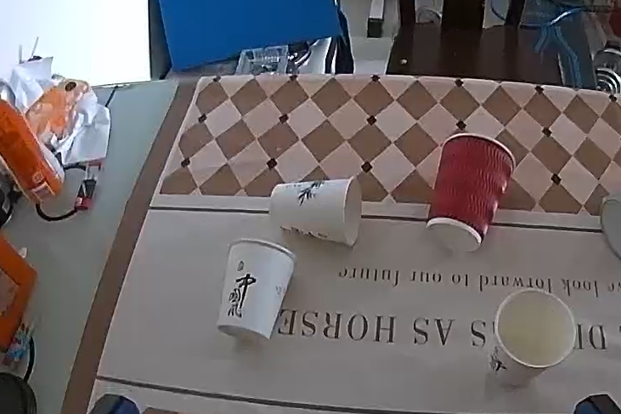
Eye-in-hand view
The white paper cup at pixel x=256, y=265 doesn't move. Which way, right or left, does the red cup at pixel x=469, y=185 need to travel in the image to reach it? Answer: Left.
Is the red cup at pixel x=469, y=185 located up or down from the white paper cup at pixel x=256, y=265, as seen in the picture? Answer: Up.
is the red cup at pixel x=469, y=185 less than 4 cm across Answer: No.
